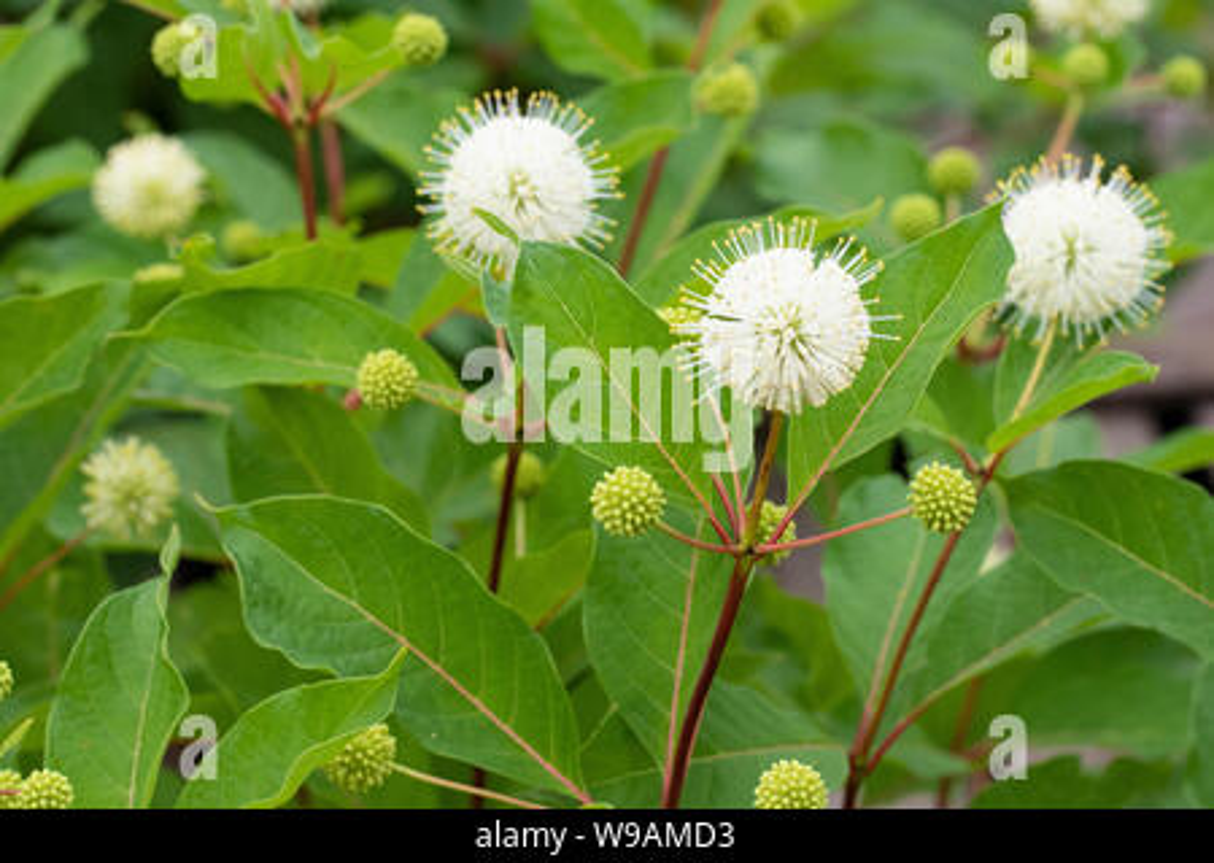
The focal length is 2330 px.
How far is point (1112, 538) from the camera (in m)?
0.450
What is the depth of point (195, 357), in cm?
45.6
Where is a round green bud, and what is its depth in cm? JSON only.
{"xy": [365, 761], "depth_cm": 41.6}
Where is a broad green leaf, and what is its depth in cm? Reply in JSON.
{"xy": [416, 610], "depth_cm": 42.5}
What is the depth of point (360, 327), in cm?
46.2
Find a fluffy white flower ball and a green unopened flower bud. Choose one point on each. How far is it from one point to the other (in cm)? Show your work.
Fluffy white flower ball: pixel (781, 316), depth ≈ 39.3 cm
Green unopened flower bud: pixel (791, 788), depth ≈ 41.0 cm
Offset in the image plane ≈ 8.2 cm
Depth offset = 41.0 − 39.3 = 1.7 cm
Straight-line distance = √(offset in the image plane² + depth offset²) = √(8.2² + 1.7²) = 8.4 cm
